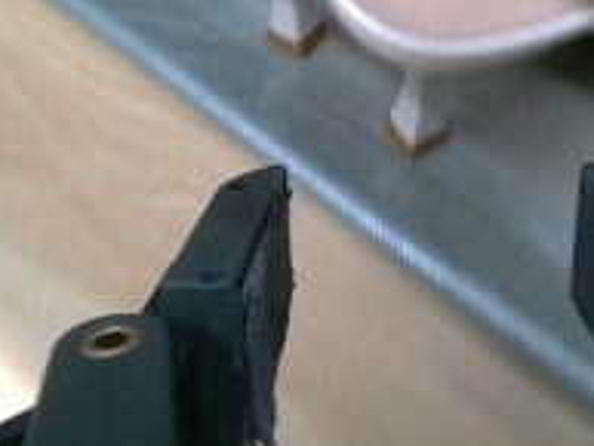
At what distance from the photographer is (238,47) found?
0.745ft

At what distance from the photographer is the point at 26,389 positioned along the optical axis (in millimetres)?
190

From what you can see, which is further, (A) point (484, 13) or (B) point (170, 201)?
(B) point (170, 201)

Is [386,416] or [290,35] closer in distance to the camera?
[386,416]

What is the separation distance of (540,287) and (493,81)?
7.1cm

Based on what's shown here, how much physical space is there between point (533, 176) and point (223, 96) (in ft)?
0.331

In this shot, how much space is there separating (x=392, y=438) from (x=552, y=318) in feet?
0.172

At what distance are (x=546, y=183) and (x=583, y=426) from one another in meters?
0.068

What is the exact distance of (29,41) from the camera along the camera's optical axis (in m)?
0.243

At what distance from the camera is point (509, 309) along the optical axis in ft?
0.583

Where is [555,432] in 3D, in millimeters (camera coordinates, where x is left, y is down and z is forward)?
(-65, 52, 165)

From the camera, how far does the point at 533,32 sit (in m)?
0.143

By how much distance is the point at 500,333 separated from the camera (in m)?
0.177

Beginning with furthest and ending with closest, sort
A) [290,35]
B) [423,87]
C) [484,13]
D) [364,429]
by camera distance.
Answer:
[290,35], [423,87], [364,429], [484,13]

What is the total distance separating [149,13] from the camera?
23.6cm

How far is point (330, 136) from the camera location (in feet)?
0.683

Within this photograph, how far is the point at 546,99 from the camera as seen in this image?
204 millimetres

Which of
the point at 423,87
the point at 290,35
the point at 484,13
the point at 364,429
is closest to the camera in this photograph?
the point at 484,13

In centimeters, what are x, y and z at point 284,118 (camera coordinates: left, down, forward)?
(0.3, -3.3, 21.3)

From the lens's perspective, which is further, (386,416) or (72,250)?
(72,250)

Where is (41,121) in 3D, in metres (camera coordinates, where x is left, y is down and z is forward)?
(0.083, -0.034, 0.227)

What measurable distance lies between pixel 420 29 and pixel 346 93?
0.071 meters

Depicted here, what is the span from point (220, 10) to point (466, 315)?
0.135m
